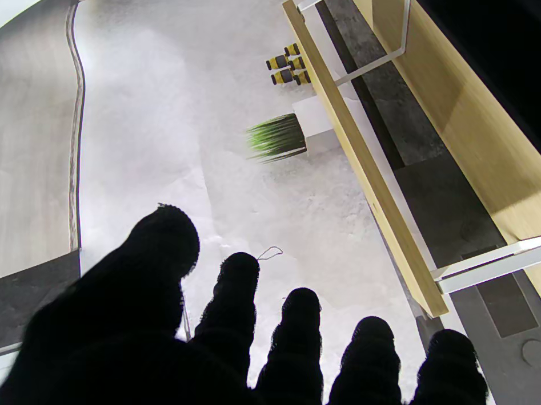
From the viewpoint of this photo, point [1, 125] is 74.8 cm away.
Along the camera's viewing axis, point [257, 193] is 58.2 cm out.
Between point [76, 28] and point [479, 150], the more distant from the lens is point [76, 28].
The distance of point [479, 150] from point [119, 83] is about 73.6 cm.
